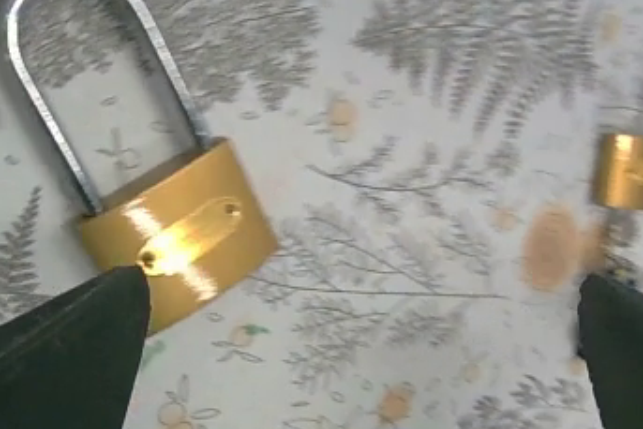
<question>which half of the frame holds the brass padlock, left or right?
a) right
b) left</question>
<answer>b</answer>
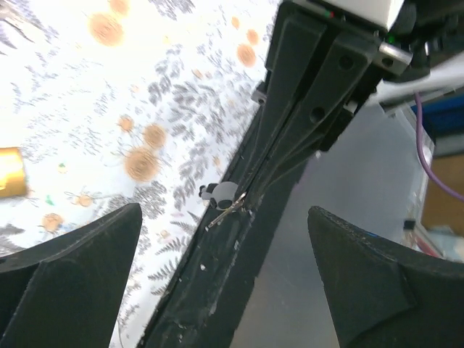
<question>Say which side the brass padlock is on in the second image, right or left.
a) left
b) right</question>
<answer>a</answer>
